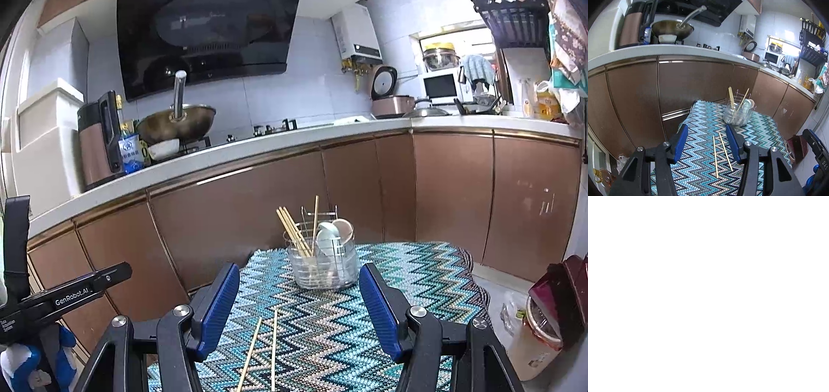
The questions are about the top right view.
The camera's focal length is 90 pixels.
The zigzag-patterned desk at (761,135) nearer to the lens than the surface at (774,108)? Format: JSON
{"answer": true}

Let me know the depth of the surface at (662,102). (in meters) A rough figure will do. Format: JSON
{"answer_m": 0.46}

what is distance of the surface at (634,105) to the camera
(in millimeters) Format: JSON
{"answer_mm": 353}

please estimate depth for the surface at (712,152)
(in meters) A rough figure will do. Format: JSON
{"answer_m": 0.32}

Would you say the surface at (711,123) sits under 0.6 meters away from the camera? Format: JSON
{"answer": true}

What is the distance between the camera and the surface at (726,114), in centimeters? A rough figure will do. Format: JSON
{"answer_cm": 46}

